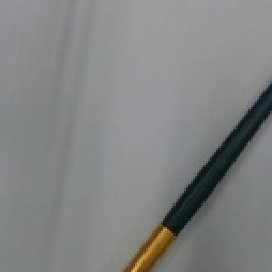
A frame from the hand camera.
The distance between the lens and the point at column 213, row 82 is 18.3 centimetres.
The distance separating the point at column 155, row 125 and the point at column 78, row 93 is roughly 3.4 centimetres.
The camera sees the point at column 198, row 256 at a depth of 17.0 centimetres.
